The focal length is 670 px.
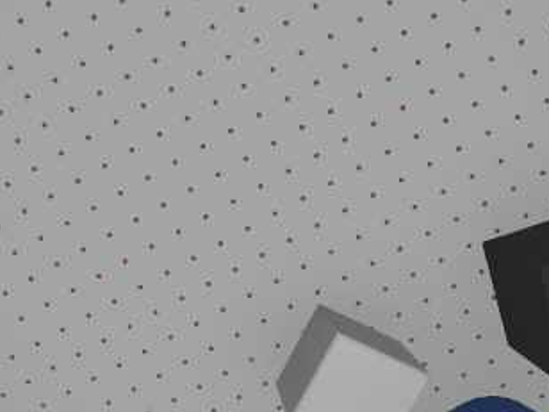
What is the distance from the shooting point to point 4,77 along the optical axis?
8.89 inches

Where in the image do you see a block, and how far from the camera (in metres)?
(350, 384), 0.220 metres

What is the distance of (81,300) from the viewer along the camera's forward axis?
0.24 meters

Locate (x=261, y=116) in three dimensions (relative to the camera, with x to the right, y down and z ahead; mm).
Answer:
(-5, -31, 239)

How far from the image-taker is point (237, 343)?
24.9 centimetres

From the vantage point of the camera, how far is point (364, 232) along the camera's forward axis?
0.818ft

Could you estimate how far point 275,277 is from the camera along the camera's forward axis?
0.25 metres

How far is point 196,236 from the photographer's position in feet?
0.79

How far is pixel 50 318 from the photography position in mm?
239

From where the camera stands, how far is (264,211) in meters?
0.24
